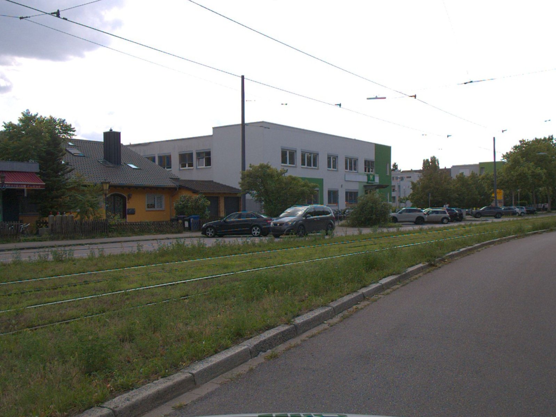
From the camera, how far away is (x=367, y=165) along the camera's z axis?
71369 mm

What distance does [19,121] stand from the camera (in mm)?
35207

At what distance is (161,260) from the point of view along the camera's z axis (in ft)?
51.8

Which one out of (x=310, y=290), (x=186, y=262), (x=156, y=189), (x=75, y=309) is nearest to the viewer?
(x=75, y=309)

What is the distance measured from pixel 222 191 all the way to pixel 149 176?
20.0 feet

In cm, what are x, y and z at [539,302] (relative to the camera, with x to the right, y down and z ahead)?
(408, 139, 881)

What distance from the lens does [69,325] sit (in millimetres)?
6959

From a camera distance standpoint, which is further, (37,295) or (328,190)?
(328,190)

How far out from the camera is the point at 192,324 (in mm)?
6768

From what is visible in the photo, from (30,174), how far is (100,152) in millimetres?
16029

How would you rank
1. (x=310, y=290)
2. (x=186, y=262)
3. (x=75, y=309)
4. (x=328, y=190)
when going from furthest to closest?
(x=328, y=190) → (x=186, y=262) → (x=310, y=290) → (x=75, y=309)

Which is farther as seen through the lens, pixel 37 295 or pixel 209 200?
pixel 209 200

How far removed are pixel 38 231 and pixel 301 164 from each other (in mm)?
30913

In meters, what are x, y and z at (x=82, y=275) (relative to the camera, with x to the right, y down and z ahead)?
(-4.50, 1.47, 12.87)

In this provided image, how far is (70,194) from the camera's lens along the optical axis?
107 feet

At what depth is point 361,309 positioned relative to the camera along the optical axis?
8.04 metres

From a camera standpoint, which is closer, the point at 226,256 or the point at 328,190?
the point at 226,256

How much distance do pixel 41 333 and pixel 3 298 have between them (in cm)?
363

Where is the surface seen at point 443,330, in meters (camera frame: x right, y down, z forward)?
(2.01, 1.41, 6.83)

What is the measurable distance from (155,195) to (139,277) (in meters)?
34.7

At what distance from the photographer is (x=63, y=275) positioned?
1300 cm

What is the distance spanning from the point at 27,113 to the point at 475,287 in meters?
31.0

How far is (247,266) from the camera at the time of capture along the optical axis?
14.4 metres
